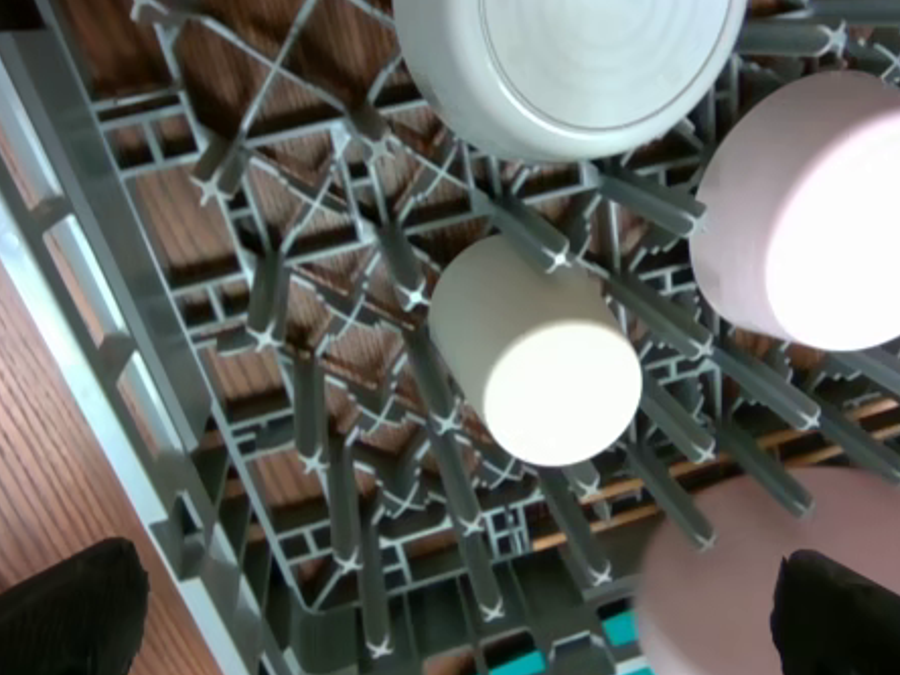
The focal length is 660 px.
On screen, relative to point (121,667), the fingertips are higher.
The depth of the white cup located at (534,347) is 22 cm.
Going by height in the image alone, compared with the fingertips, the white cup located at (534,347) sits higher.
